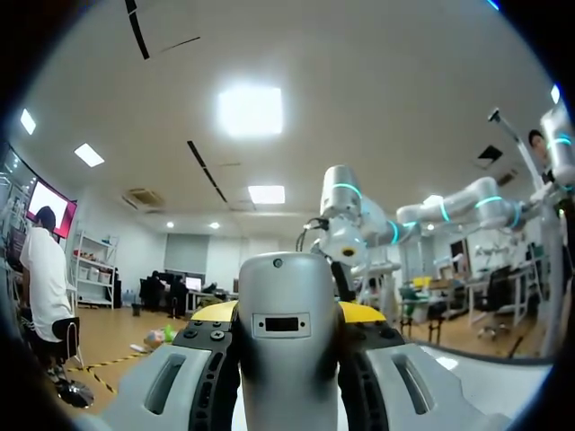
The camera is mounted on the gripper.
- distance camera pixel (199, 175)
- about 2.71 meters
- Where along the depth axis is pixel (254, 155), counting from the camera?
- about 2.38 meters
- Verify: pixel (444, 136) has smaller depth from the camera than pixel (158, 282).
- yes
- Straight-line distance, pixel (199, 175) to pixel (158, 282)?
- about 3.35 meters
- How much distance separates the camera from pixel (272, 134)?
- about 2.03 meters
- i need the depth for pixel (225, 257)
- about 4.82 meters
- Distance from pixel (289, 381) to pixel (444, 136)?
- about 2.85 meters
